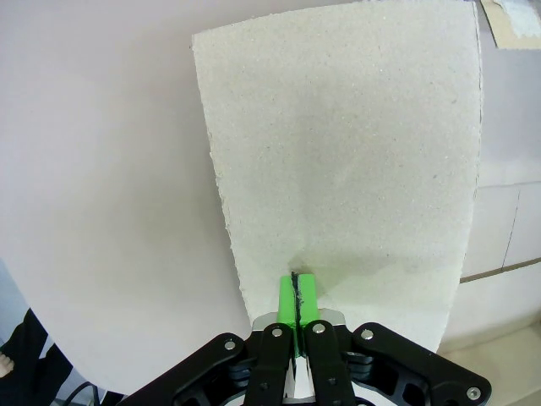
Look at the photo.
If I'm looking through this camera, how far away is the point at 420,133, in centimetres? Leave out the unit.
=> 10.4
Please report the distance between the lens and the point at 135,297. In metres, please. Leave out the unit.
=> 0.295
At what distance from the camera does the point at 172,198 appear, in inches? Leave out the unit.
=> 9.5
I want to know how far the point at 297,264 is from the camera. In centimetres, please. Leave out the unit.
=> 14.6
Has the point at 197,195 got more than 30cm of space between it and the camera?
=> no
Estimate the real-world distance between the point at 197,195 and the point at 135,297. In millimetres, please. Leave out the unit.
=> 146
